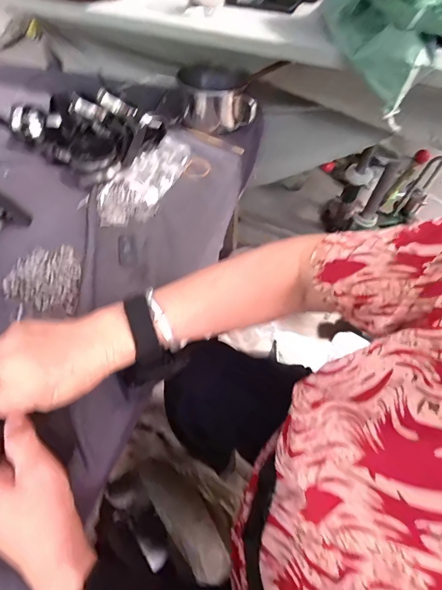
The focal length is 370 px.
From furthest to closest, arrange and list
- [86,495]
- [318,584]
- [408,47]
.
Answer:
1. [408,47]
2. [86,495]
3. [318,584]

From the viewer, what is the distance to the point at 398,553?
207 mm

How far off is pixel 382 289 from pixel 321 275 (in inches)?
2.44

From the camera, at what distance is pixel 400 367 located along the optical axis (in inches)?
10.03

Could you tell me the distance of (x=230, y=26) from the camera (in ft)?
1.740

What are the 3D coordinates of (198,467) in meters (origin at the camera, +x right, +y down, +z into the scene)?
(-0.041, 0.270, 0.659)

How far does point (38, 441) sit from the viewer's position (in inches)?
12.08

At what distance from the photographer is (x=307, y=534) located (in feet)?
0.958

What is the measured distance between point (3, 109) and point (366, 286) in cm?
82.2

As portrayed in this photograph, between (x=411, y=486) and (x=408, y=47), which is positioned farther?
(x=408, y=47)

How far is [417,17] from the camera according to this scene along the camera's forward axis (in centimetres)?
40.5

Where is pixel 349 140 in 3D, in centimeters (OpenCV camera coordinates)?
(27.3, -33.6, 75.8)

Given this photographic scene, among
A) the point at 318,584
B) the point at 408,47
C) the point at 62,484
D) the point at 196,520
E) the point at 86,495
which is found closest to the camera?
the point at 318,584

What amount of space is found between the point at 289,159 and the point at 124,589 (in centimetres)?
80.7

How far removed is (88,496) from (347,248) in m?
0.310

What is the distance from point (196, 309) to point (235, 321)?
1.55 inches

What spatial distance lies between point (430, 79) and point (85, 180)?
1.701 feet

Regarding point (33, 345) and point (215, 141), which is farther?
point (215, 141)

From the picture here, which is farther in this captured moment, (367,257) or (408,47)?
(408,47)

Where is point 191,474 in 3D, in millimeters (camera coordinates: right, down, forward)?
(-52, 274, 642)

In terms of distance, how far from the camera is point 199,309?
36.1cm

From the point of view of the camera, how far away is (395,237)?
0.930ft

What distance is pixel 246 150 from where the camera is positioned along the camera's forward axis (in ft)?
2.304
